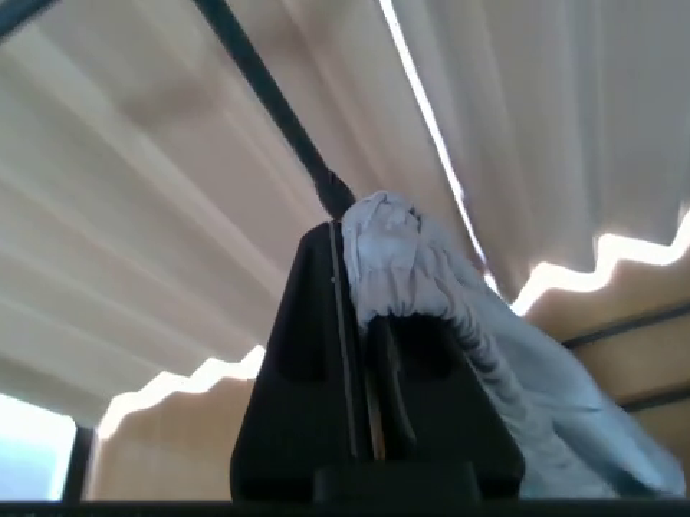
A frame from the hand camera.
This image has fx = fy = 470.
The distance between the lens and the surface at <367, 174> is 948 millimeters.
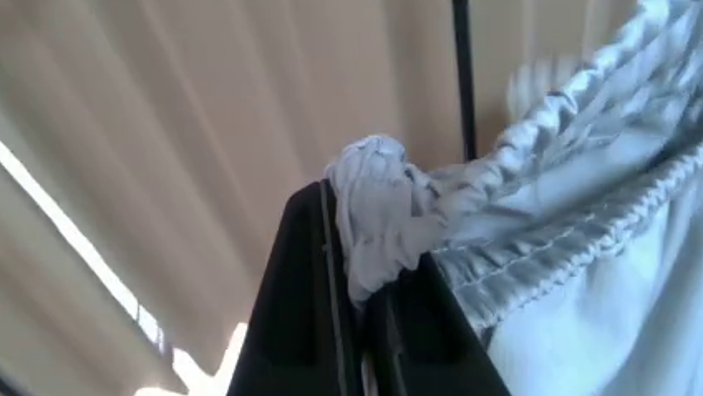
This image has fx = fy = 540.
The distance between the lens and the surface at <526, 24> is 1279 millimeters.
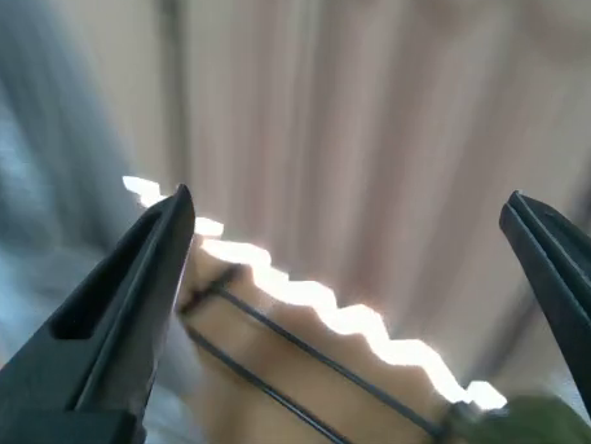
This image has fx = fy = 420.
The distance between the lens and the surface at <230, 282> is 1355 millimeters.
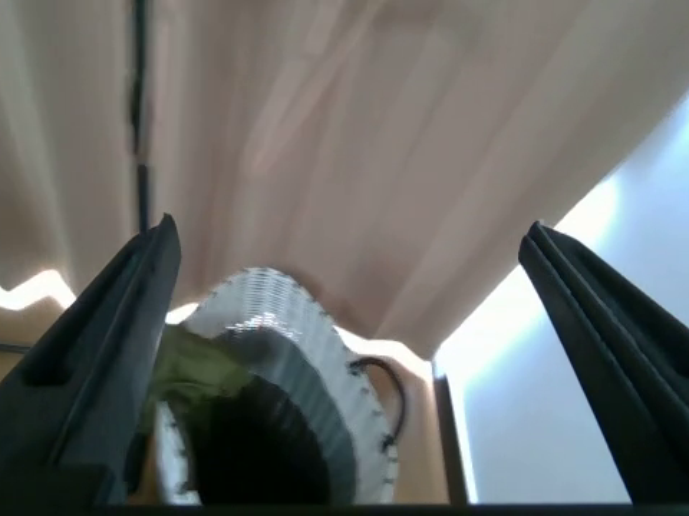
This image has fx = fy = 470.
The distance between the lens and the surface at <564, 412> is 941 millimeters.
